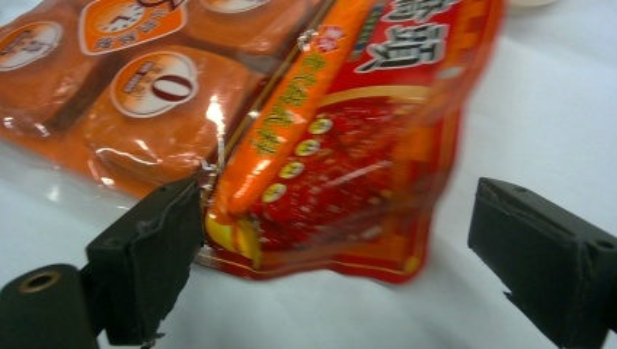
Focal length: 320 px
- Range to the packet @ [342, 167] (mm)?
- 97 mm
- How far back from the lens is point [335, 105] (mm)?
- 126 mm
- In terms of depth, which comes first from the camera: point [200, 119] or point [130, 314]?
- point [130, 314]
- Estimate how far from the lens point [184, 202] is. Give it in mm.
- 80 mm
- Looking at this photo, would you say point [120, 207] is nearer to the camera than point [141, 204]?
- no
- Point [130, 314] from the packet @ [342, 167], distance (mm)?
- 65 mm
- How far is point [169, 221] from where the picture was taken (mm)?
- 73 mm
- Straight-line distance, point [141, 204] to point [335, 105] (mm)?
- 79 mm
